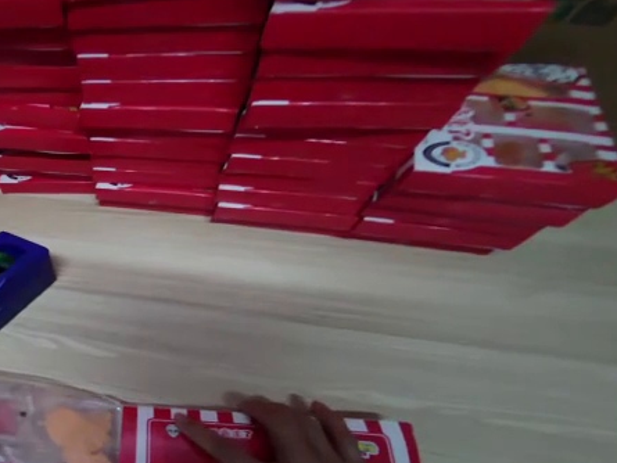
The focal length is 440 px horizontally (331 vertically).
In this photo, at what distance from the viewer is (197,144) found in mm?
450

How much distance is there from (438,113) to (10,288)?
34.8 centimetres

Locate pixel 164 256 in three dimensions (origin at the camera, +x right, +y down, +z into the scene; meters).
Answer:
(-0.126, 0.023, 0.460)

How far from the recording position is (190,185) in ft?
1.597

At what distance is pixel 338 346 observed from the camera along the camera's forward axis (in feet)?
1.427

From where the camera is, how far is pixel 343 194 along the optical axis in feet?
1.618

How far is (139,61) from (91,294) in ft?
0.817

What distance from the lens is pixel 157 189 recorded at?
0.484 metres

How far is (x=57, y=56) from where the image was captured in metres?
0.354

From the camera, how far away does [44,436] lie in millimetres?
252

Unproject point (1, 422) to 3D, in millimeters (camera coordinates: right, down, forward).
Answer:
(-188, 170, 236)

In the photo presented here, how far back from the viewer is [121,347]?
0.364 metres

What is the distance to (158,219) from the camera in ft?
1.674

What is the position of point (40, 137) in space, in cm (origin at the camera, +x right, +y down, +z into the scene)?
(-24.1, -14.0, 42.3)
